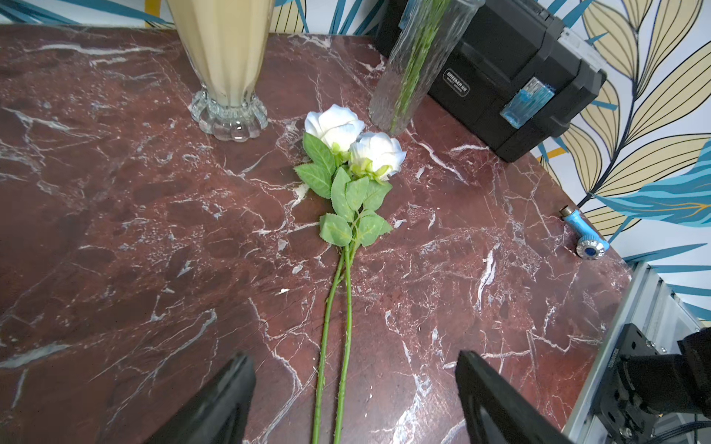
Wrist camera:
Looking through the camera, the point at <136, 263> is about 0.23 metres away.
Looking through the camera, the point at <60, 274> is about 0.21 metres away.
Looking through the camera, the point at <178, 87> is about 0.33 metres away.
